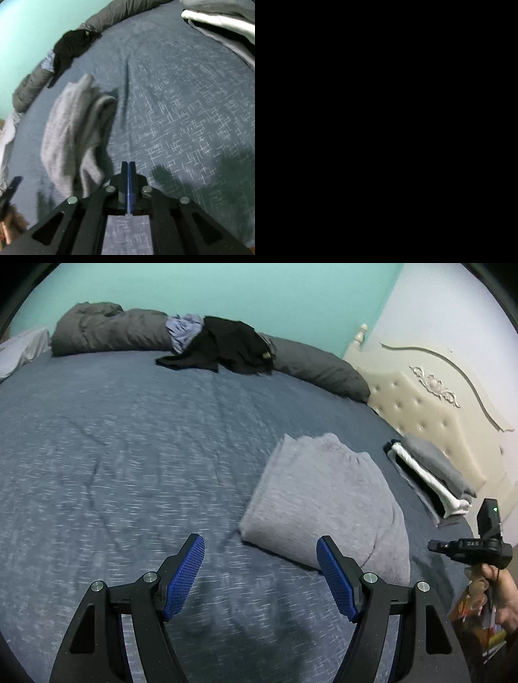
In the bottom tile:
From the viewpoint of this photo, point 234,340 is 67 centimeters away.
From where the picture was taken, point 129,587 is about 6 centimeters away.
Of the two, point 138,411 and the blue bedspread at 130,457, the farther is point 138,411.
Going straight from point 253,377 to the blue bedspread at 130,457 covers 64 centimeters.
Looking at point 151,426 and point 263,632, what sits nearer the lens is point 263,632.
